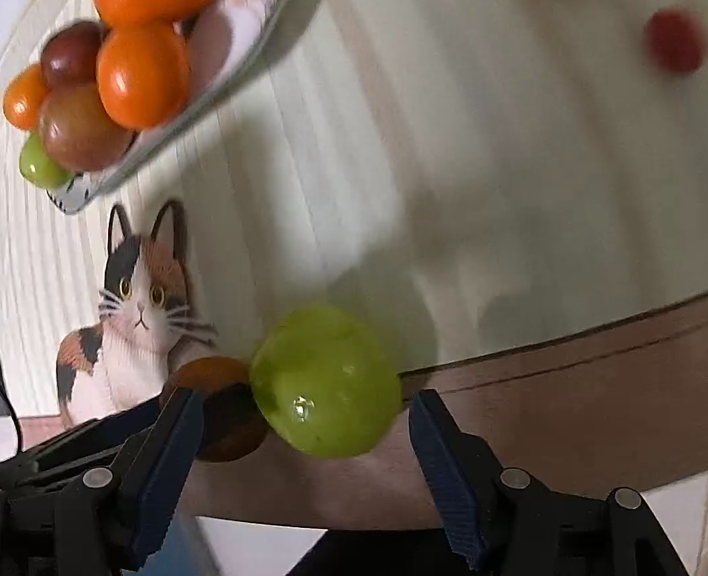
nearer to lens (pixel 276,531 / pixel 299,433)	pixel 299,433
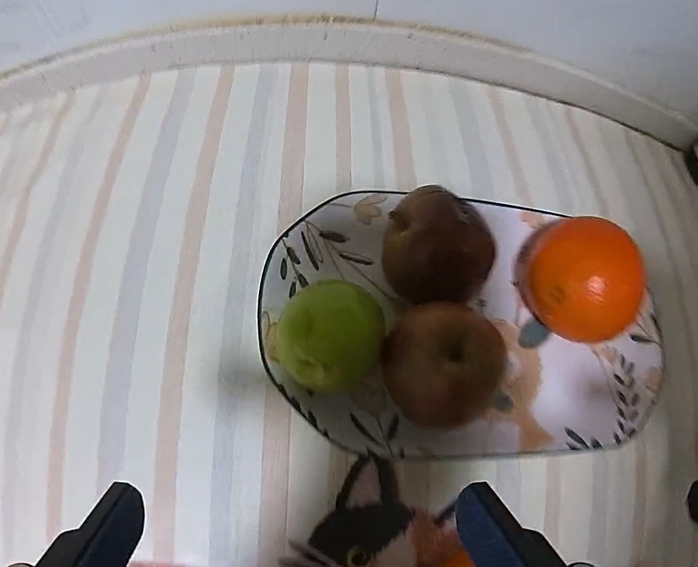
nearer to lens (pixel 556,261 / pixel 186,143)	pixel 556,261
